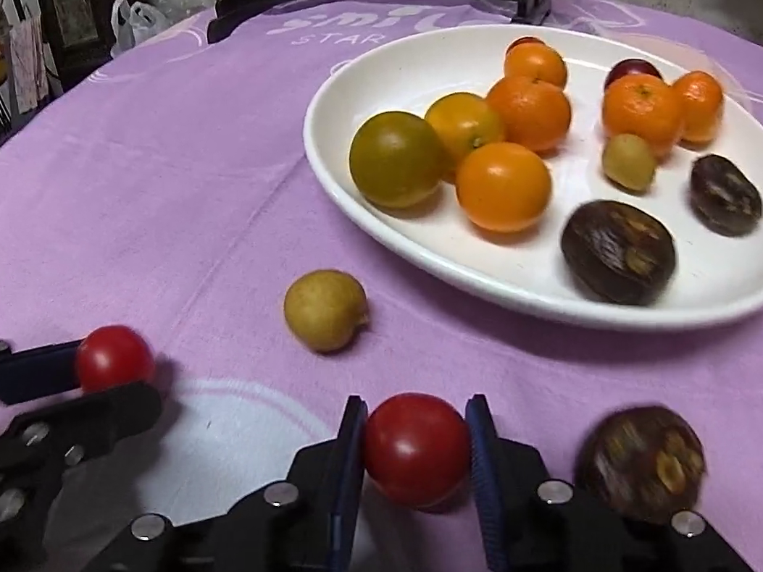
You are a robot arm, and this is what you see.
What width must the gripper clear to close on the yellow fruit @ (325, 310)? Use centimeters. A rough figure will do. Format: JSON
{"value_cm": 3}
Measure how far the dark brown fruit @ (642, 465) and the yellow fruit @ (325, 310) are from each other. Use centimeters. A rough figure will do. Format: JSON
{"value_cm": 10}
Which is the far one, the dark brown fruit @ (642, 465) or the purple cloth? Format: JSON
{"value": "purple cloth"}
